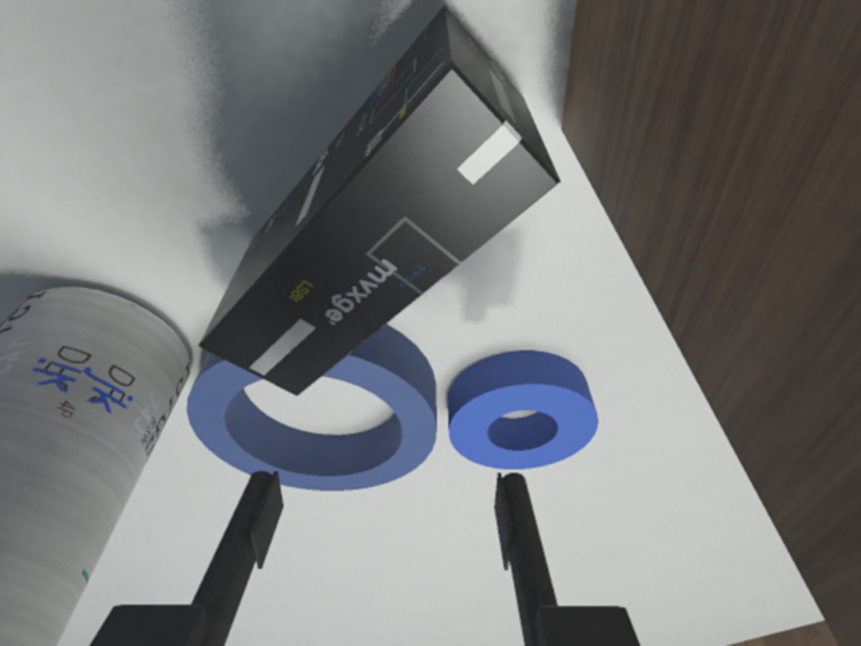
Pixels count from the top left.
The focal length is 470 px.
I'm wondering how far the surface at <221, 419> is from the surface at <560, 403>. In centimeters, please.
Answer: around 14 centimeters
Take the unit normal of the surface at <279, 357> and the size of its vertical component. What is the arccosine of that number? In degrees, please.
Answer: around 0°
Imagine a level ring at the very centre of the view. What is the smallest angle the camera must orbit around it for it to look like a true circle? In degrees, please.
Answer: around 43°
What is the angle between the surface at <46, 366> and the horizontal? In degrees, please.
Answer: around 90°
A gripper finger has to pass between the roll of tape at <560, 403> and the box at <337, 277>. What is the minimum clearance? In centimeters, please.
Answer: around 7 centimeters
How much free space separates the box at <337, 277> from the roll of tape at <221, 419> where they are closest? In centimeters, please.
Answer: around 1 centimeter
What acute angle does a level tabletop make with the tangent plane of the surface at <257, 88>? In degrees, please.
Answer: around 0°
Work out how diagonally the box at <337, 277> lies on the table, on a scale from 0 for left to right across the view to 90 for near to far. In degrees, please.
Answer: around 46°
